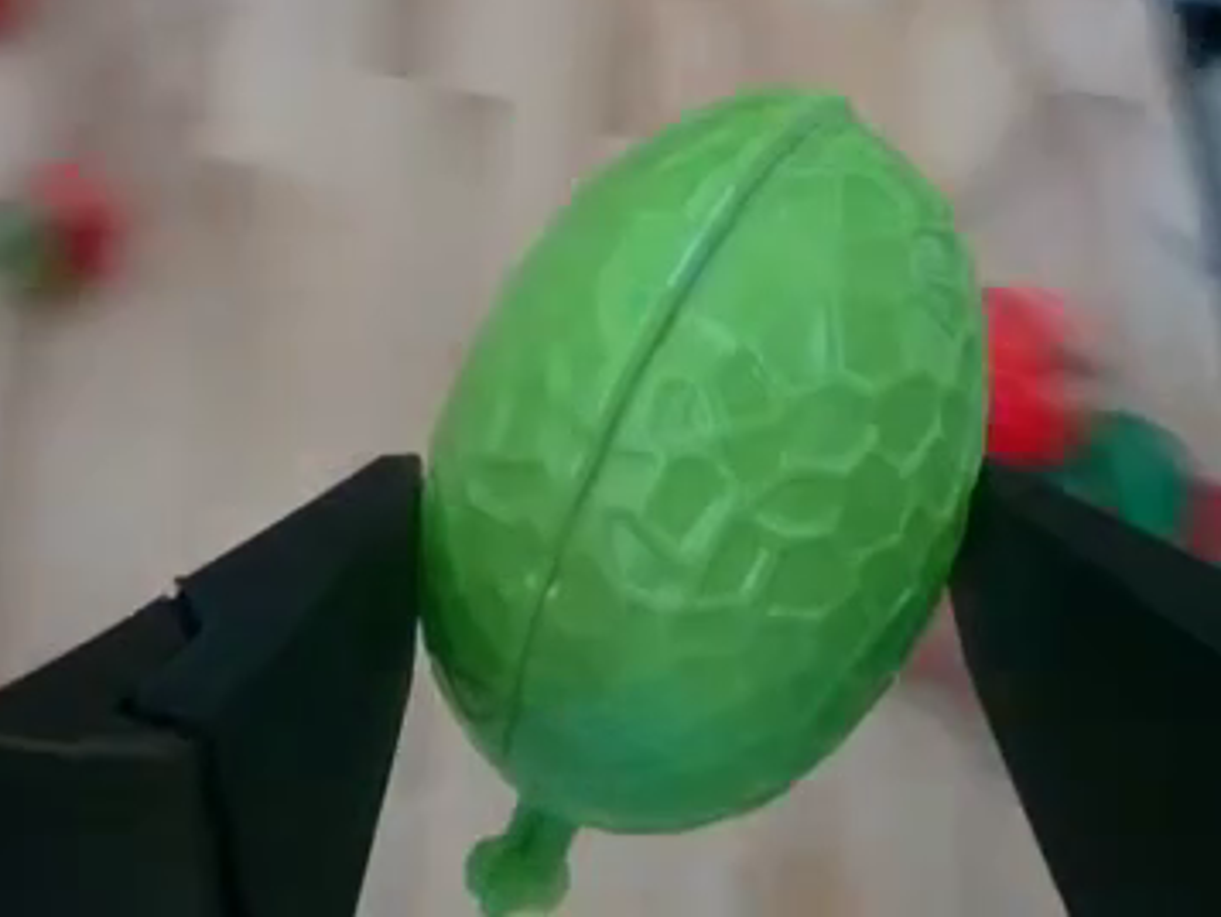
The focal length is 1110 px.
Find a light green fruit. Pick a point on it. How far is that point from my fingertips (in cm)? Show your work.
Where the fingertips would meet: at (683, 506), depth ≈ 11.0 cm
Light green fruit: at (699, 456), depth ≈ 8.4 cm
Forward = object depth - fingertip depth = 8.4 - 11.0 = -2.6 cm
Right of the fingertips ≈ -0.1 cm
Down from the fingertips ≈ -0.8 cm
Distance = sqrt(forward^2 + right^2 + down^2) = sqrt((-2.6)^2 + (-0.1)^2 + (-0.8)^2) = 2.7 cm
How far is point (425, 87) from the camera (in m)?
0.371
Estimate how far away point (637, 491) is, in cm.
8.5
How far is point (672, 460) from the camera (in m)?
0.085
